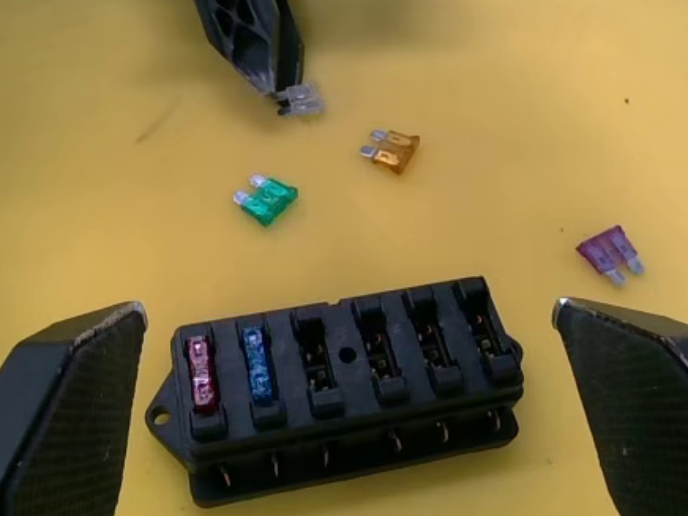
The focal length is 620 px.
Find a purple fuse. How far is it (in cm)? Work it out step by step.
Pixel: (606, 248)
Opposite edges: (598, 236), (624, 281)
Apparent size = √((624 - 598)² + (281 - 236)²) = 52 px
Physical size ≈ 1.8 cm
Distance from the camera = focal length × physical size / apparent size = 620 × 1.8 / 52 = 21.5 cm
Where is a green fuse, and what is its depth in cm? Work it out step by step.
Pixel: (270, 199)
Opposite edges: (248, 213), (279, 181)
Apparent size = √((279 - 248)² + (213 - 181)²) = 45 px
Physical size ≈ 1.7 cm
Distance from the camera = focal length × physical size / apparent size = 620 × 1.7 / 45 = 23.4 cm
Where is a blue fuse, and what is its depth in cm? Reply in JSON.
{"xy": [259, 381], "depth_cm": 16.0}
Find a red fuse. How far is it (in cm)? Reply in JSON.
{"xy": [199, 362], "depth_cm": 16.4}
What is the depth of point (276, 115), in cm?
24.8
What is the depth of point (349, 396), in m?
0.162
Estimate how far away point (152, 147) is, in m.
0.236
